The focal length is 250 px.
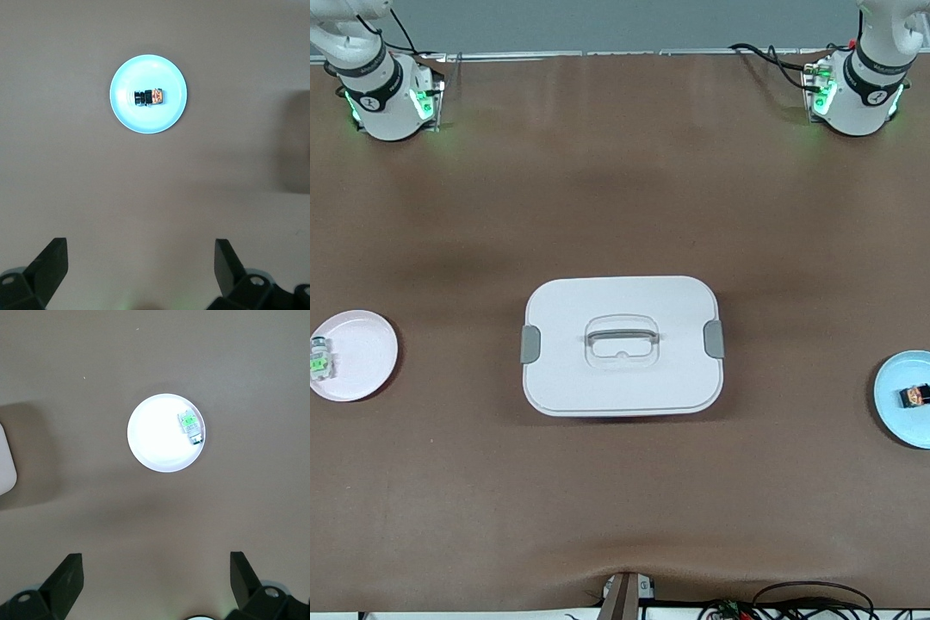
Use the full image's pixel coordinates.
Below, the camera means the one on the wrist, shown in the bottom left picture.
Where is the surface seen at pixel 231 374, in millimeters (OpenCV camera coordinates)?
(176, -208, 565)

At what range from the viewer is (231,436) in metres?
0.59

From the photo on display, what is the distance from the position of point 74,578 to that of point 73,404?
0.54 metres

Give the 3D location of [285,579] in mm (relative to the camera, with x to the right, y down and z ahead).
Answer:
(348, 306, 635)

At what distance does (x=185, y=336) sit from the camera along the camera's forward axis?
0.56 m

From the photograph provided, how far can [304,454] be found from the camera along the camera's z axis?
0.58m

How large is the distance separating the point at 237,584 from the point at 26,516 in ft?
2.20

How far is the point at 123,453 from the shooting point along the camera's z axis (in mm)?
624

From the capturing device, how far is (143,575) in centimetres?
67.6

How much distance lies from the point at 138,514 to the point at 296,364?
52.1 cm

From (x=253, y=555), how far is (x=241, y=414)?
1.201ft

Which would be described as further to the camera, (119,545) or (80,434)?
(119,545)

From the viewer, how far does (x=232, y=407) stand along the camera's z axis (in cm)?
57.7

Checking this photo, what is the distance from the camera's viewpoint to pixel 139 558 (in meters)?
0.67

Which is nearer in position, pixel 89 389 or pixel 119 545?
pixel 89 389

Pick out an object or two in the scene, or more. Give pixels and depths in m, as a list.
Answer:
- pink plate (156,439): 0.605 m

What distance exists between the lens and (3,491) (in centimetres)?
60.2

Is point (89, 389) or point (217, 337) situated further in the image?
point (89, 389)
